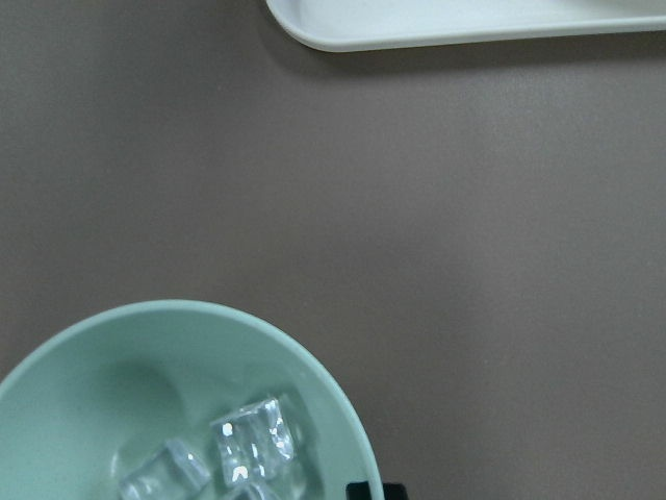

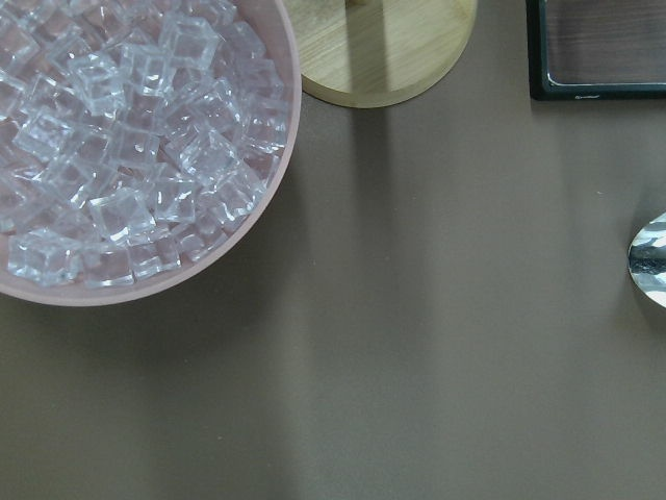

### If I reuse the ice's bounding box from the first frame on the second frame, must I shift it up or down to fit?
up

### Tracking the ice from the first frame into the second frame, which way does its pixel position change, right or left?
left

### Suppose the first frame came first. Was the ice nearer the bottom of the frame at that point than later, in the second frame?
yes

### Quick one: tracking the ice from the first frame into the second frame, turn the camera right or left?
left

